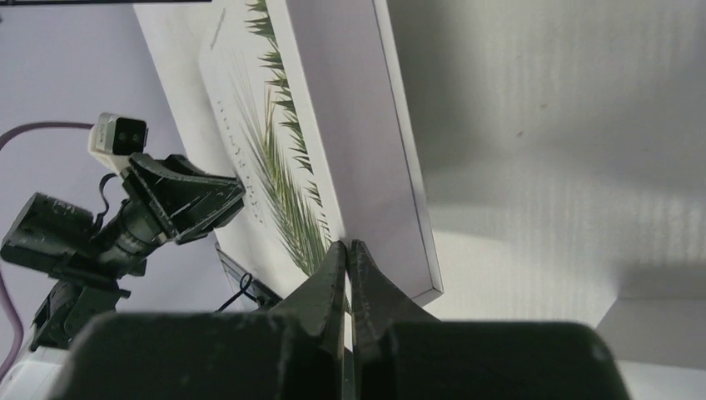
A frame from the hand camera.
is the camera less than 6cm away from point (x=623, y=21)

no

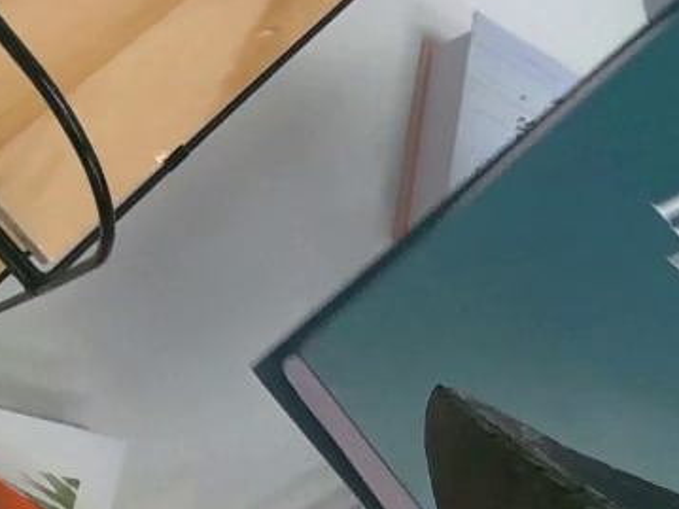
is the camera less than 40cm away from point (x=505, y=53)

no

